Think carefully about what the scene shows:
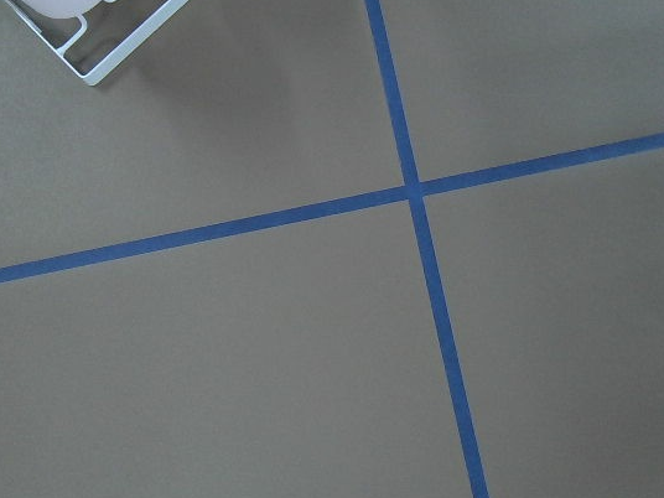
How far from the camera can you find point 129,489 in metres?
0.377

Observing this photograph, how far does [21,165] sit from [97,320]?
12.2 centimetres

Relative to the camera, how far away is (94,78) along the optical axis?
0.404 m

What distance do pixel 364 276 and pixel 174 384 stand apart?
147 mm

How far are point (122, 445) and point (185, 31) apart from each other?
28.8cm

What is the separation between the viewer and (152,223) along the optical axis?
0.396m

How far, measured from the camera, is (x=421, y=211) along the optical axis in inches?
15.37

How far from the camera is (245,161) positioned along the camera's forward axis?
15.69 inches

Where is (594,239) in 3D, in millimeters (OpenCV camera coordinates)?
(174, -6, 384)

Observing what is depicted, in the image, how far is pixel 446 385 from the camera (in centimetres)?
37.7

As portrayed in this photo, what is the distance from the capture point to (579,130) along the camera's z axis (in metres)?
0.392

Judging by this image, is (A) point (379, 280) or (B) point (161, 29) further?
(B) point (161, 29)

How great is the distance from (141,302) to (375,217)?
0.555 feet

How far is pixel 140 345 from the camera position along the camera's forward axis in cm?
38.7

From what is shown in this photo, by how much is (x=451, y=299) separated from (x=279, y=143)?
158 mm

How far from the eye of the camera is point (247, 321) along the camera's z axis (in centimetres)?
38.6

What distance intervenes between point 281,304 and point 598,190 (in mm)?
226

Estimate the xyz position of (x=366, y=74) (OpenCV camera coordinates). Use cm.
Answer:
(2.3, -12.0, 40.2)

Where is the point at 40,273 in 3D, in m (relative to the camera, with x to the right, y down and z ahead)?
(-0.200, 0.017, 0.395)

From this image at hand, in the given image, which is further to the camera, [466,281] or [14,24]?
[14,24]
